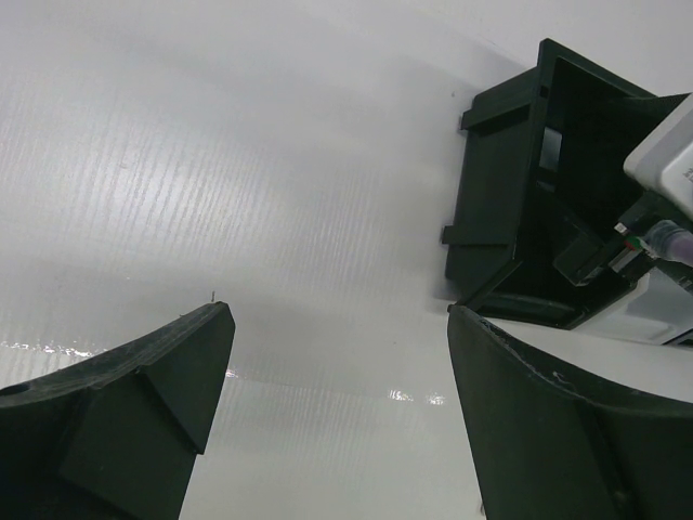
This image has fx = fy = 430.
[request] Compute the depth of pixel (88, 256) in camera coordinates.
[reply] 9.2 in.
[request] Estimate the distance from the camera to pixel (584, 119).
[reply] 13.1 in.
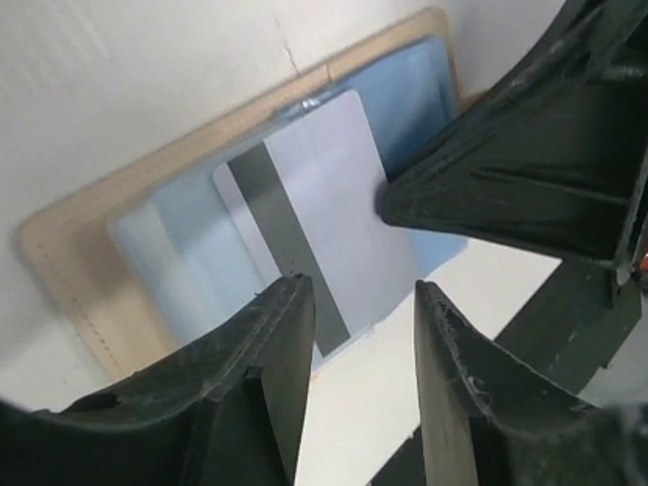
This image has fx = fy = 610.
[request] Compute the depth of pixel (391, 60) in camera coordinates.
[reply] 8.2 in.
[request] Estimate the distance from the camera to pixel (372, 438).
[reply] 10.8 in.
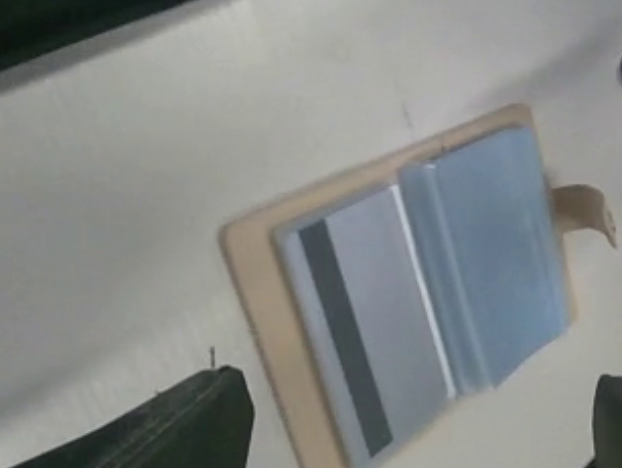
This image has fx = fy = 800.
[request] Compute the depth of pixel (606, 215) in camera coordinates.
[reply] 13.1 in.
[request] Estimate the distance from the camera to pixel (163, 221).
[reply] 9.7 in.
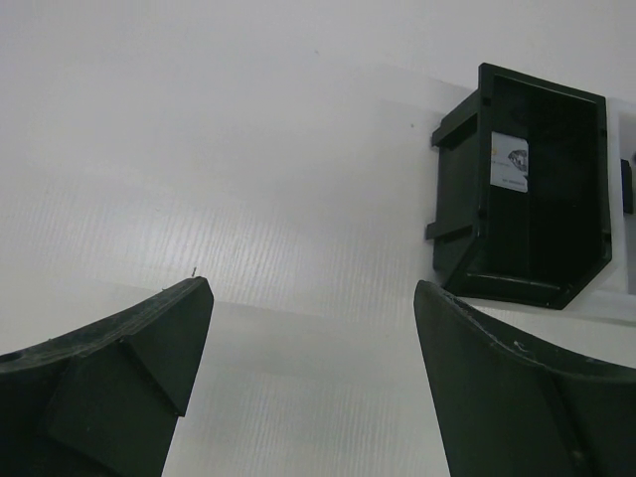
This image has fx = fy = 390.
[request] Compute the depth of pixel (488, 79) in camera coordinates.
[reply] 11.6 in.
[request] Estimate the distance from the camera to pixel (145, 313).
[reply] 4.0 in.
